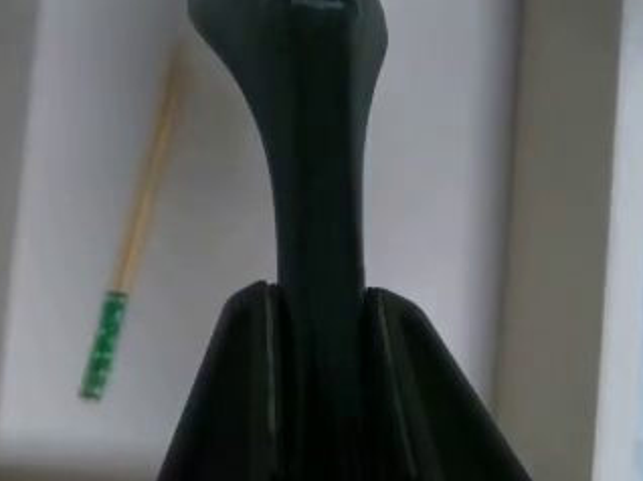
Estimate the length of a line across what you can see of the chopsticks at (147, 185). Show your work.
True span ~ 25.6 cm
Edge pixels: (91, 398), (184, 47)
Span in the image = sqrt((184 - 91)**2 + (398 - 47)**2) = 363 px
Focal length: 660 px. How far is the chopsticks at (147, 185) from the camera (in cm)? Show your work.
Depth = focal length * true span / span in the image = 660 * 25.6 / 363 = 46.5 cm
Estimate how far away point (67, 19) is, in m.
0.454
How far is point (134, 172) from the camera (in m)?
0.465
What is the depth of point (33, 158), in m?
0.453
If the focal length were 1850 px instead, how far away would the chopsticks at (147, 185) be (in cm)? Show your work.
Depth = focal length * true span / span in the image = 1850 * 25.6 / 363 = 130.5 cm
